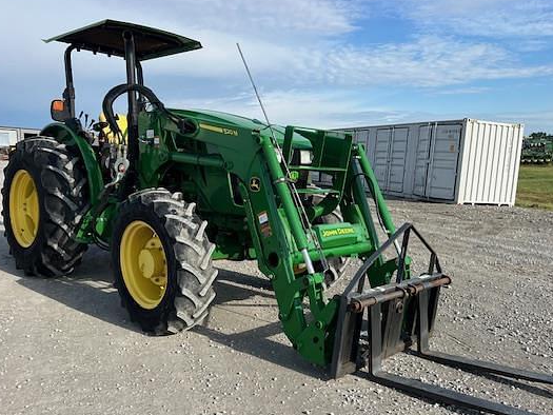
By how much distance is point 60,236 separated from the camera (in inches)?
235

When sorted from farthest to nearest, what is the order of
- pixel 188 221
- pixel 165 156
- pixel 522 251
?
pixel 522 251 → pixel 165 156 → pixel 188 221

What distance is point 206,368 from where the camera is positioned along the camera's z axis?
391 centimetres

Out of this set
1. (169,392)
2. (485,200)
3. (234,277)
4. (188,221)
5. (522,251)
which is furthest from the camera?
(485,200)

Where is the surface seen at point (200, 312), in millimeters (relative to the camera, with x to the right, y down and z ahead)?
(-631, 875, 4324)

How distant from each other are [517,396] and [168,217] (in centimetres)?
299

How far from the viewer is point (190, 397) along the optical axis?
348 centimetres

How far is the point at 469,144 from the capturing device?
15589mm

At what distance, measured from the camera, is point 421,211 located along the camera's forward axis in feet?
46.6

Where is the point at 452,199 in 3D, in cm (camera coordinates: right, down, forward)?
(547, -25, 1594)

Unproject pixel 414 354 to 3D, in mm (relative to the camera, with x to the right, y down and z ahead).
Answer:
(1134, 1207, 4190)

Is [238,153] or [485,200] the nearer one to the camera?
[238,153]

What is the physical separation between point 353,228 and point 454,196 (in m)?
12.0

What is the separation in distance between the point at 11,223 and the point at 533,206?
14.4m

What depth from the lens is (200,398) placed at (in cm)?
346

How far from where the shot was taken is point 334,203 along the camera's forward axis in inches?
204

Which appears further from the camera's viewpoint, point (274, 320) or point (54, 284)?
point (54, 284)

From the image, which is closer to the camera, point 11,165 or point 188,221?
point 188,221

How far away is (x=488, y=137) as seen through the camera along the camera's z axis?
624 inches

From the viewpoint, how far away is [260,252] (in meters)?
4.32

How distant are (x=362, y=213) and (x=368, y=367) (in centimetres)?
173

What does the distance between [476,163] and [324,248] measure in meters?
12.7

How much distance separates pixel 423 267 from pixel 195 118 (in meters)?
4.02
